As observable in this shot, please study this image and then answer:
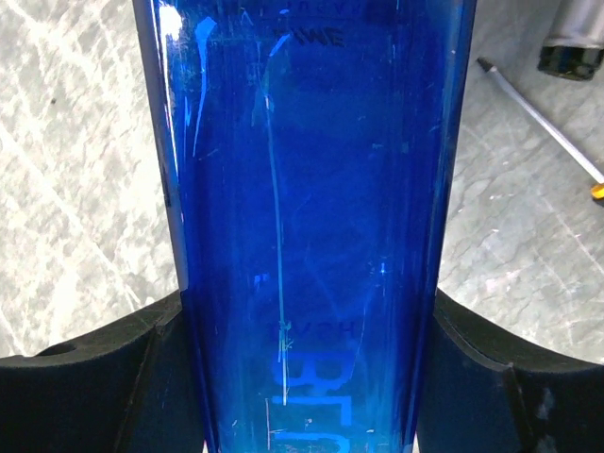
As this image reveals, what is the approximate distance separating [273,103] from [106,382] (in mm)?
57

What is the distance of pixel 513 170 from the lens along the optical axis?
23.6cm

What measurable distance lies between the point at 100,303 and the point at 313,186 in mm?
315

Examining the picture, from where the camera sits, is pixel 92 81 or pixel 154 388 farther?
pixel 92 81

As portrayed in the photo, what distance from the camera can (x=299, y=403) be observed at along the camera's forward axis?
0.10 m

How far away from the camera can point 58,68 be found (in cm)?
30.1

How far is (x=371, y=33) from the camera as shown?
0.07 m

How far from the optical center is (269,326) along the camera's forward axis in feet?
0.31

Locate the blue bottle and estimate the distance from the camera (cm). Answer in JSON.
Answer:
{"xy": [300, 217], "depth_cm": 8.6}

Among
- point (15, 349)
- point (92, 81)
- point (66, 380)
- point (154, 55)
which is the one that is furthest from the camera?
point (15, 349)

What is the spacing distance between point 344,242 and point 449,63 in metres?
0.04

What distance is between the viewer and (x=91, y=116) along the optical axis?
303mm

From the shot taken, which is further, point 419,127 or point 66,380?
point 419,127

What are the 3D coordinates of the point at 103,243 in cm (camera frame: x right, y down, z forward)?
(-15.3, 1.4, 32.8)

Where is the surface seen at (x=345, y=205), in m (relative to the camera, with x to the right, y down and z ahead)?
(0.009, -0.004, 0.085)

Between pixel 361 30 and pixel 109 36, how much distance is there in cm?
26.9

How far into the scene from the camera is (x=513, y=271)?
250 mm

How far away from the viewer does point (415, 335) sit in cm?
9.6
